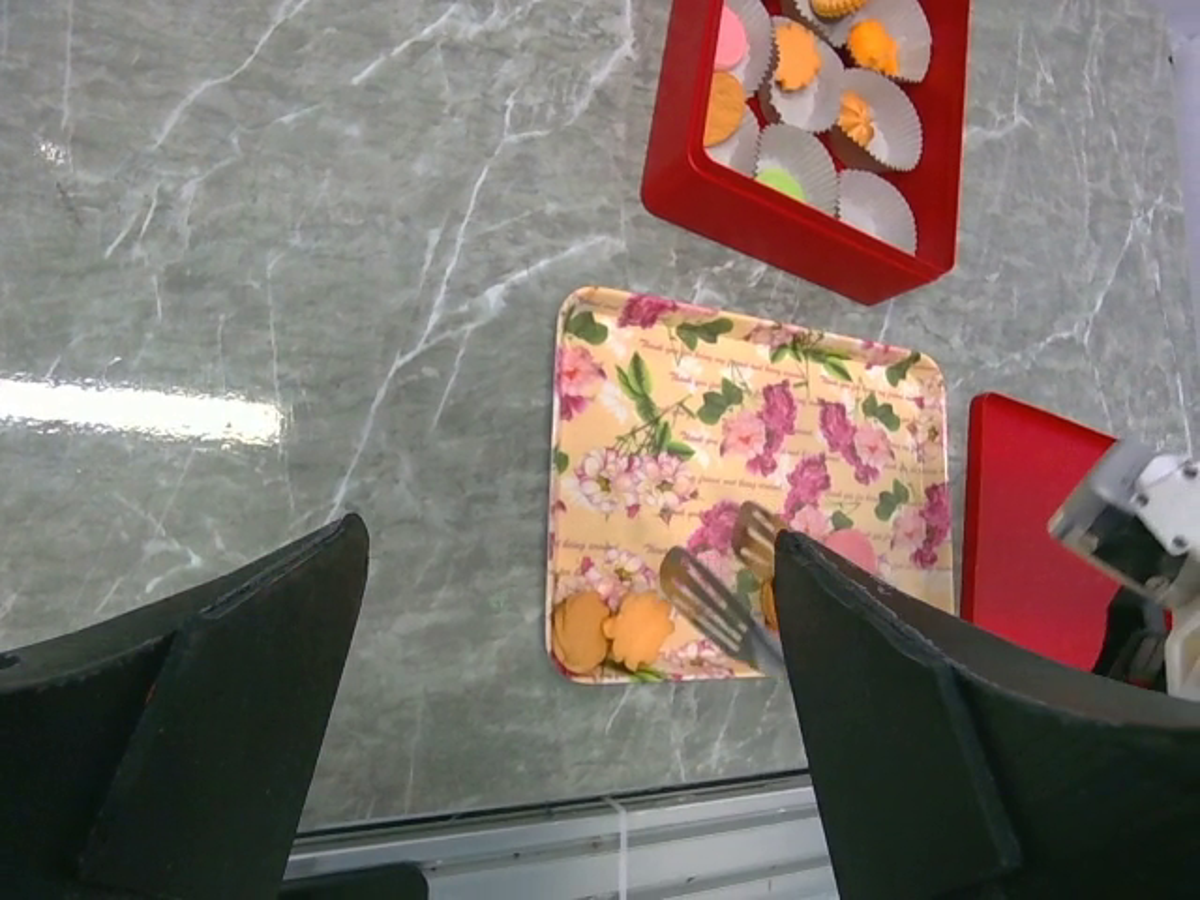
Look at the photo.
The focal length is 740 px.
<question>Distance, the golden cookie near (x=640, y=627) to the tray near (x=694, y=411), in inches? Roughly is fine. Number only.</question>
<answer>5</answer>
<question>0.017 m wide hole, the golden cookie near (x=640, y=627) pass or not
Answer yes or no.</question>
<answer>No</answer>
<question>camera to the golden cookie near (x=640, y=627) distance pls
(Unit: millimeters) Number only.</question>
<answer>386</answer>
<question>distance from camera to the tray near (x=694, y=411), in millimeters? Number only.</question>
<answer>437</answer>
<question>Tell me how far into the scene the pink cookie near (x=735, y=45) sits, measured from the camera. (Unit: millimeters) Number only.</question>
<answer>473</answer>
